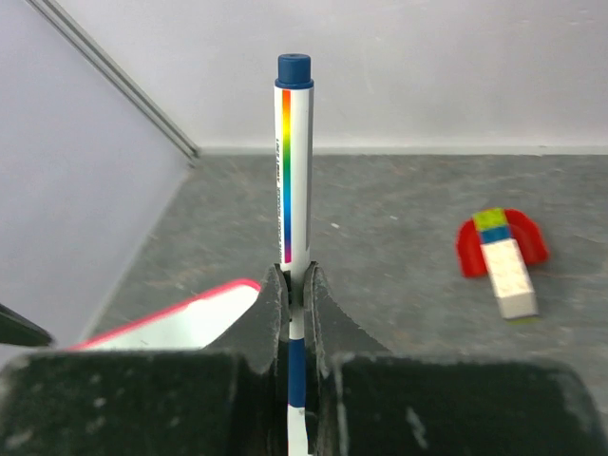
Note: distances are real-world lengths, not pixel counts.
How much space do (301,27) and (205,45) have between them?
0.664 feet

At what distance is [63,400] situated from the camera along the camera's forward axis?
31mm

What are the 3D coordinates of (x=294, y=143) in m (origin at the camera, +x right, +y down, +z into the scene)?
(-0.003, -0.024, 0.115)

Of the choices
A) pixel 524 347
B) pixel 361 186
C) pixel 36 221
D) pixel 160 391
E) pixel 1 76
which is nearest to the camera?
pixel 160 391

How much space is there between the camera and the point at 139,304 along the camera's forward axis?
80.2cm

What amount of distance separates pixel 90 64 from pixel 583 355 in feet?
3.172

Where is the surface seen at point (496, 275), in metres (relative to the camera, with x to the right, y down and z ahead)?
(0.199, 0.049, 0.423)

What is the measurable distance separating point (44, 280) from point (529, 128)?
917 mm

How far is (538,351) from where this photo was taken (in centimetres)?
43.4

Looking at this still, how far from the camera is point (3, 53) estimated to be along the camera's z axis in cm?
72.9

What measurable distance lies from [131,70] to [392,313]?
2.406 ft

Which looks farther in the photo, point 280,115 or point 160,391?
point 280,115

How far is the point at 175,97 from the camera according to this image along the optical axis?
881 mm

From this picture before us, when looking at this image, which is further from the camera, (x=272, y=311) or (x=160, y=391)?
(x=272, y=311)

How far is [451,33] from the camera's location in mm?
497

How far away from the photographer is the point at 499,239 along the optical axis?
0.459 meters

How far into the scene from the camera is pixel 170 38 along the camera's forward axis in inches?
28.42

